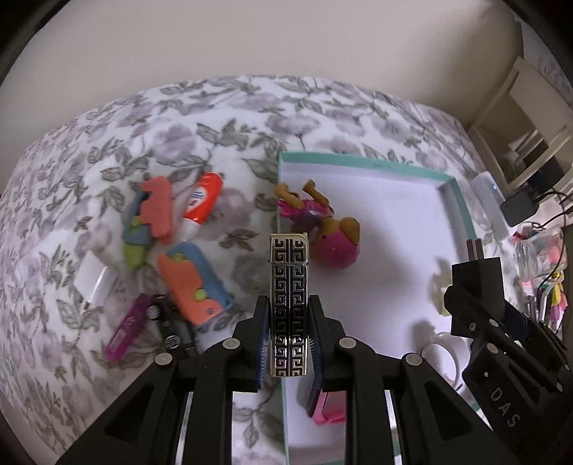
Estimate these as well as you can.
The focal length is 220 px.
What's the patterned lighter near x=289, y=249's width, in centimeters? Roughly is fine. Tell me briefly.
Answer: In reality, the patterned lighter near x=289, y=249 is 2 cm wide.
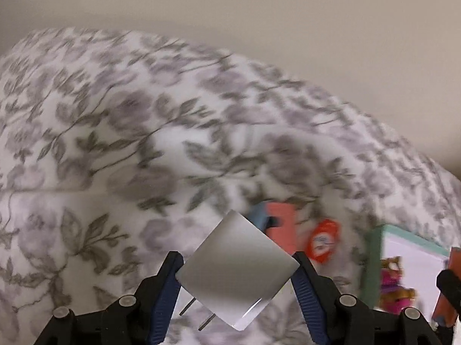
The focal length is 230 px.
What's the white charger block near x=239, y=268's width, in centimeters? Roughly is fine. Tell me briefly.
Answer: In reality, the white charger block near x=239, y=268 is 4 cm wide.
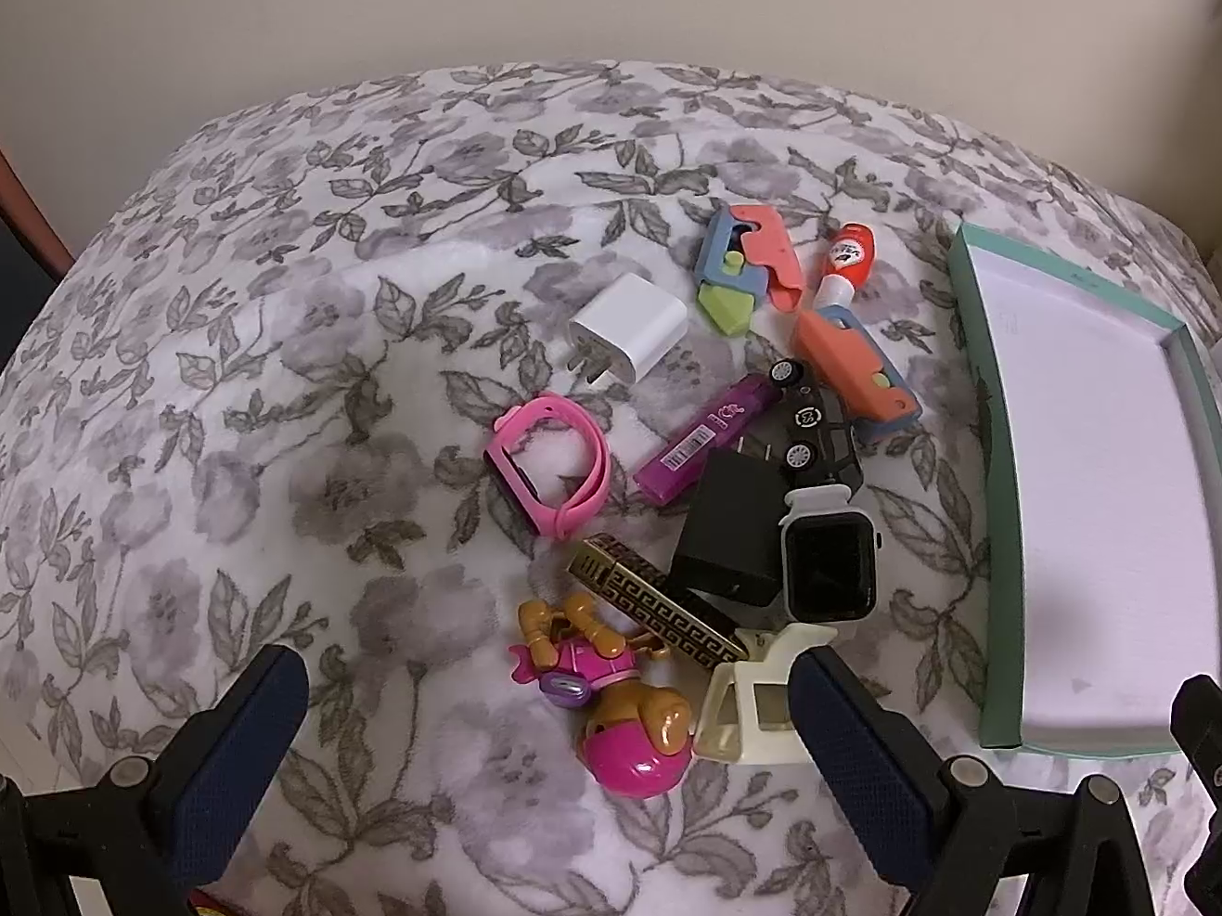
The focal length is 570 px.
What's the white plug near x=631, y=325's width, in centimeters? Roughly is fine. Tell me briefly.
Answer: In reality, the white plug near x=631, y=325 is 6 cm wide.
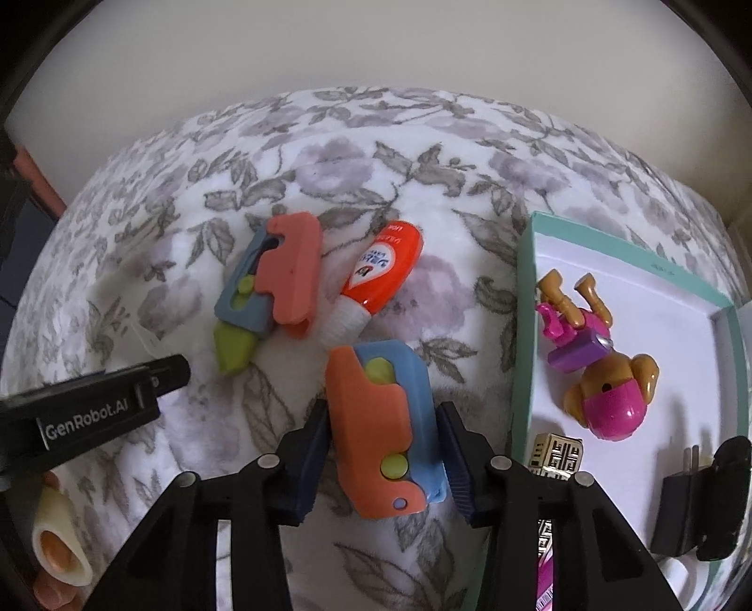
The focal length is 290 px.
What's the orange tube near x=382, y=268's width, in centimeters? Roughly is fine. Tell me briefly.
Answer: In reality, the orange tube near x=382, y=268 is 2 cm wide.
